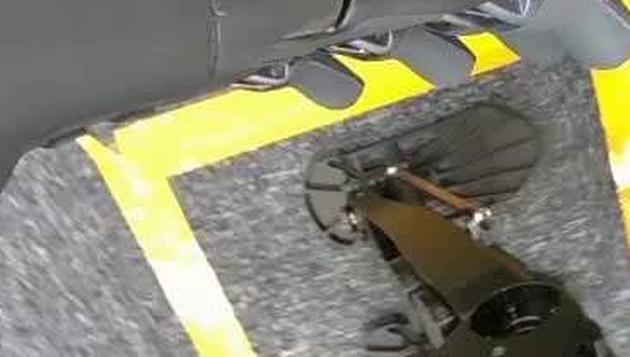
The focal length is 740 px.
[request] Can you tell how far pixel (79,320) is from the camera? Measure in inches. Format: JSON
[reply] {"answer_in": 35.3}
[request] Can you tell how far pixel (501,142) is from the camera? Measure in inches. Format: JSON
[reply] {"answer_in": 28.2}
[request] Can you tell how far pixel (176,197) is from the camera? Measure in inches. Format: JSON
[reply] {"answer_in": 32.2}
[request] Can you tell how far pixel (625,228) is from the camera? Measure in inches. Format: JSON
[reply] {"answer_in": 28.7}
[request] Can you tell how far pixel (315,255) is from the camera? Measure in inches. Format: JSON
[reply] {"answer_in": 32.0}
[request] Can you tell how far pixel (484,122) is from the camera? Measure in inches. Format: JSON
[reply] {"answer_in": 28.1}
